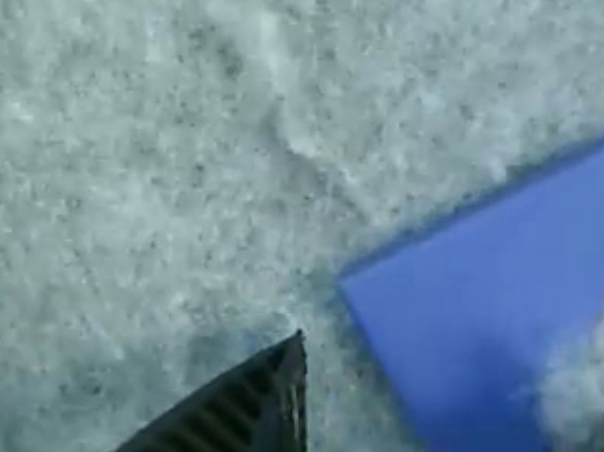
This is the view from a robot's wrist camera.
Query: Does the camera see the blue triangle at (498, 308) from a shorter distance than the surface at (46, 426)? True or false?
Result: true
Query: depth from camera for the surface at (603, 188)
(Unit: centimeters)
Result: 10.9 centimeters
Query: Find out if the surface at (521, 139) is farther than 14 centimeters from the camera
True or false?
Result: false
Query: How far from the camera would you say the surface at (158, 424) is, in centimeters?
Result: 10.6 centimeters
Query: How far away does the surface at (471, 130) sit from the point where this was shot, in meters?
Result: 0.113 meters
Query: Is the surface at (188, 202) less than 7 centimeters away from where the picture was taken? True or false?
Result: false
